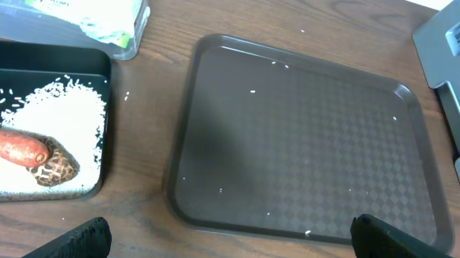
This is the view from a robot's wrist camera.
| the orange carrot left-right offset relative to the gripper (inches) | left 8.4 |
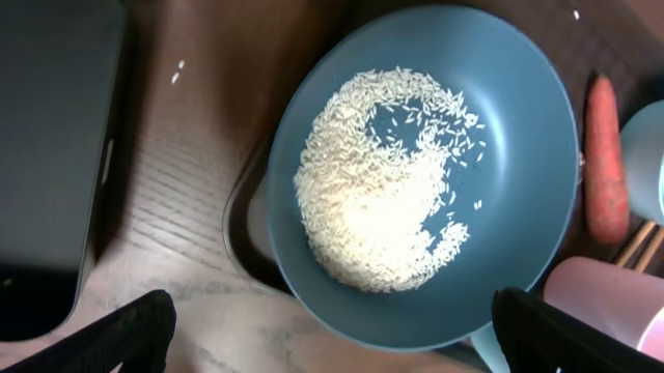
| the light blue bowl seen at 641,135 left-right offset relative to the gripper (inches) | right 9.4 |
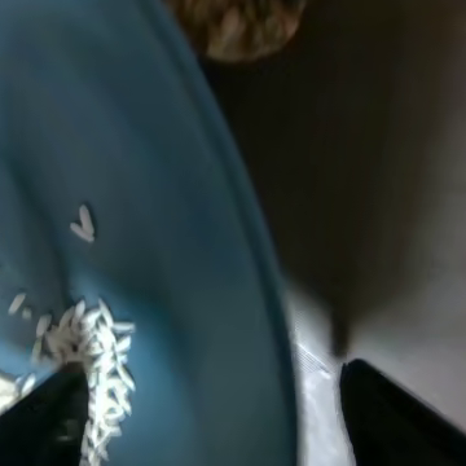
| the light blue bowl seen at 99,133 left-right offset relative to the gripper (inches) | left 0.8 |
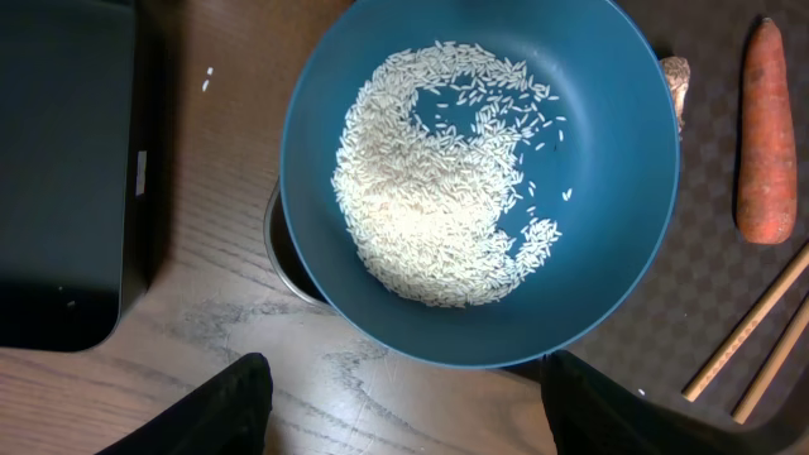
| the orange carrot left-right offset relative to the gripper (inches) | right 8.5 |
